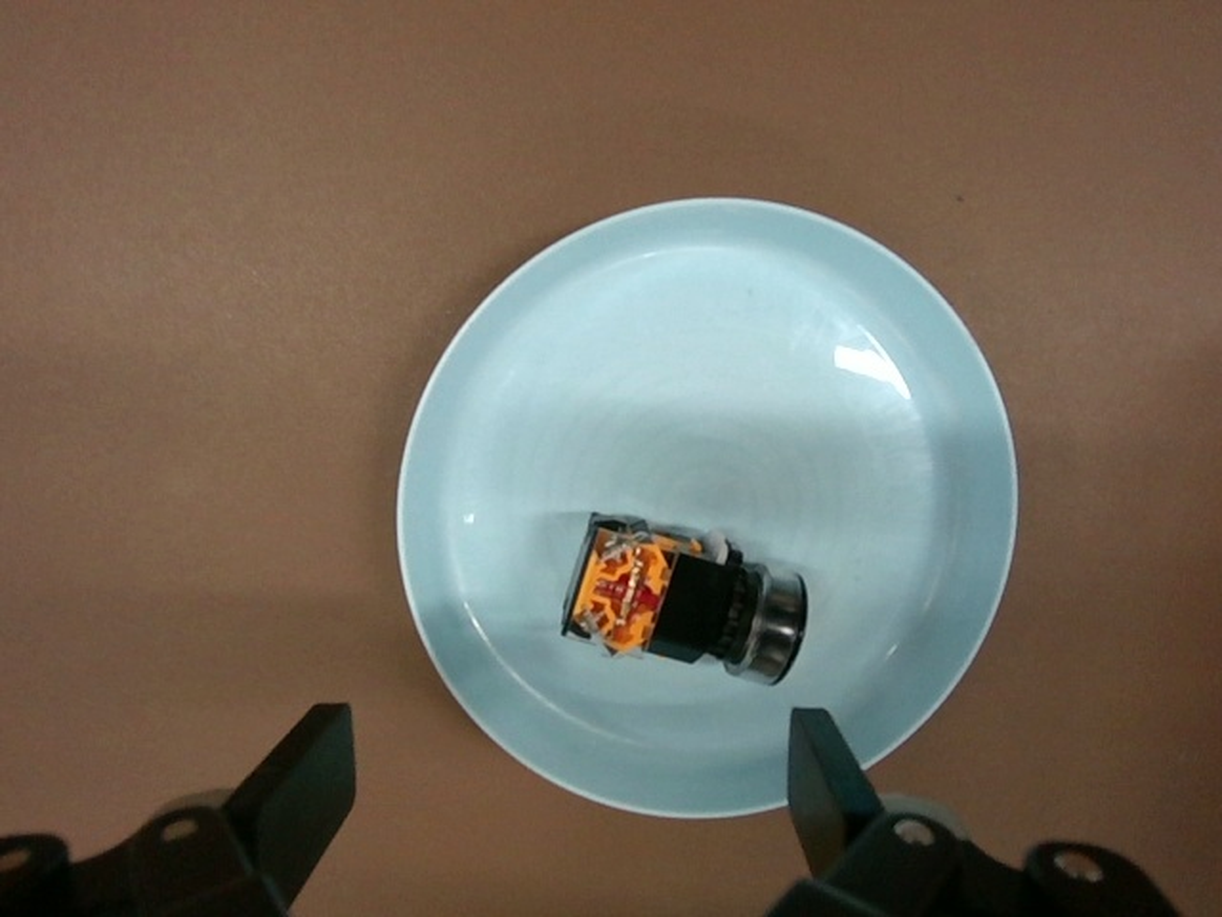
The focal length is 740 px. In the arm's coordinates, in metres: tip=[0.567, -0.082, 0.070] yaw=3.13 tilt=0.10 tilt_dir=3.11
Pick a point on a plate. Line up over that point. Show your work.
Plate: at (736, 367)
Going straight down, the gripper lands at: (563, 642)
Gap right in the image ≈ 0.056 m
Gap up in the image ≈ 0.087 m
Image right, in the arm's axes = (cos(yaw), sin(yaw)) = (cos(3.13), sin(3.13)) = (-1.000, 0.012)
Image up, in the arm's axes = (-sin(yaw), cos(yaw)) = (-0.012, -1.000)
Move = gap right × image right + gap up × image up = 0.056 × (-1.000, 0.012) + 0.087 × (-0.012, -1.000) = (-0.057, -0.086) m
Goal = tip + move = (0.567, -0.082) + (-0.057, -0.086) = (0.510, -0.168) m
Distance to move = √((-0.057)² + (-0.086)²) = 0.103 m
Lined up before the move (within 0.02 m)? 0.103 ≥ 0.02, so no
